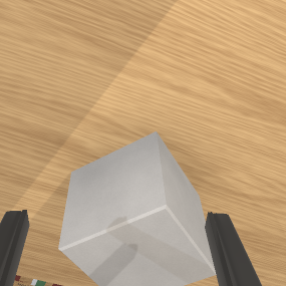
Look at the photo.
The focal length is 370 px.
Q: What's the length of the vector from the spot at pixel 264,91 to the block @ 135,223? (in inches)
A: approx 4.0in
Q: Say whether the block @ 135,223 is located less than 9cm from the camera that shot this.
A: no
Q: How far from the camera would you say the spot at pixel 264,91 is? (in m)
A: Somewhere near 0.207m.
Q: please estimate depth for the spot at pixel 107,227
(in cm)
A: About 18.0cm from the camera.
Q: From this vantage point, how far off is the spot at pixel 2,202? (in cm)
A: I'd say 24.9cm.
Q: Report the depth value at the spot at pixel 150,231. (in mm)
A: Somewhere near 180mm.
